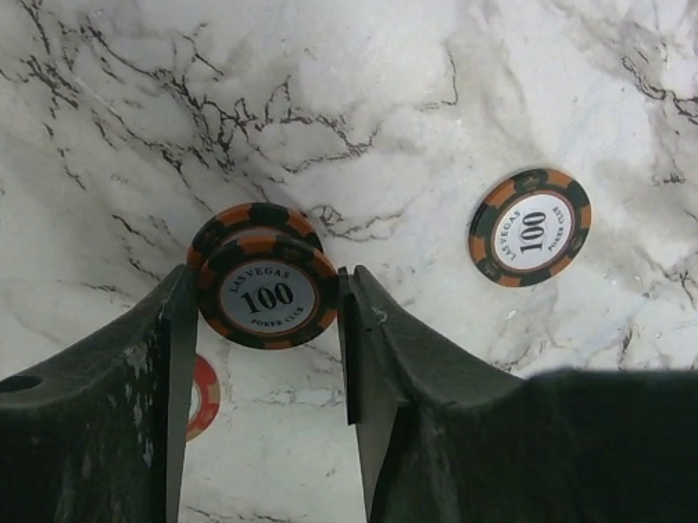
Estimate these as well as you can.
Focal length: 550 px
the stray poker chip at pixel (x=529, y=228) width: 0.04 m
depth of the stray poker chip at pixel (x=529, y=228): 0.17 m
